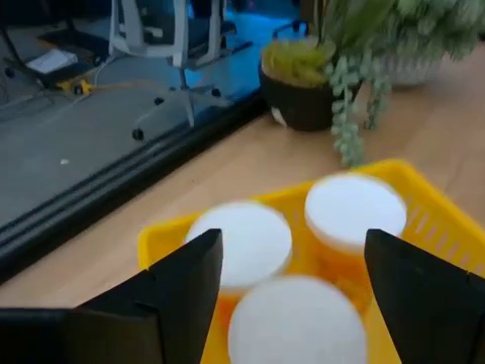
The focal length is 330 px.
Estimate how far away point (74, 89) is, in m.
2.50
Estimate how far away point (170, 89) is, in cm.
233.4
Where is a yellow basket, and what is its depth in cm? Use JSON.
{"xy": [443, 232], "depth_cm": 16.3}
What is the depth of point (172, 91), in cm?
230.4
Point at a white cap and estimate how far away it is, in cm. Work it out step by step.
Location: (296, 324)
Edge pixels: (231, 319), (360, 319)
Size in pixels = 360 − 231 = 129 px
True size ≈ 4.2 cm
Depth = focal length × true size ÷ size in pixels = 330 × 4.2 ÷ 129 = 10.7 cm
